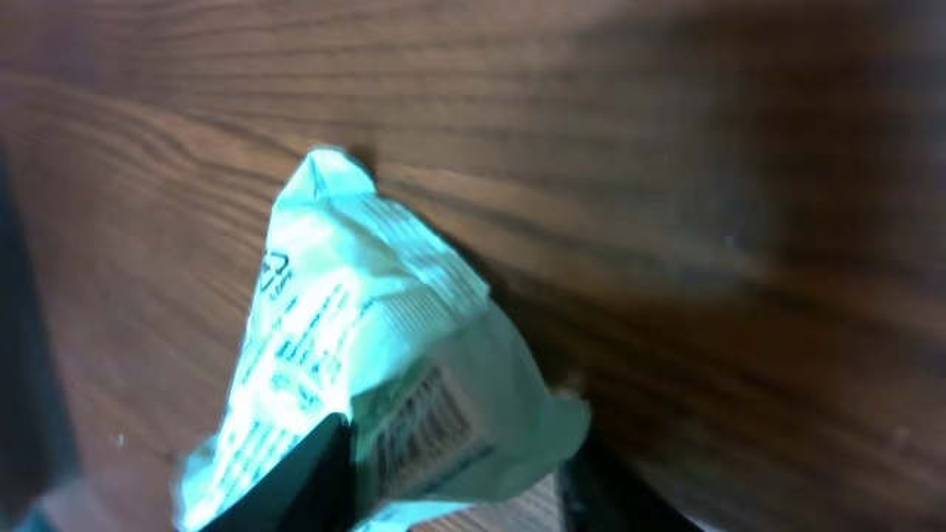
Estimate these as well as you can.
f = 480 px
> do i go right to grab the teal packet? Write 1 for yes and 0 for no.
0
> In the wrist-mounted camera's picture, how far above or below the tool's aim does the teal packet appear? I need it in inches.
up: 0.9 inches
